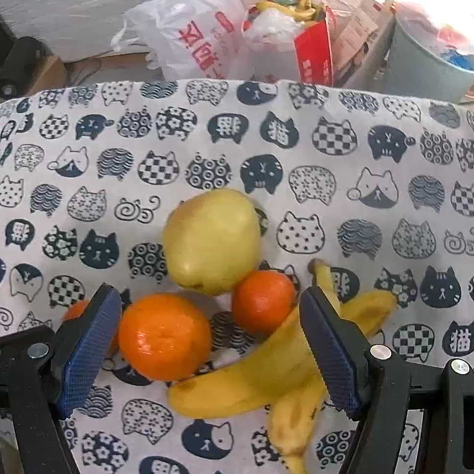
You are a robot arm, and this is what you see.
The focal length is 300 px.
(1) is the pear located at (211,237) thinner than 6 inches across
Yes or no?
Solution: Yes
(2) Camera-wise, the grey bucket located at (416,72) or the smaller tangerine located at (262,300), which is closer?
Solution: The smaller tangerine
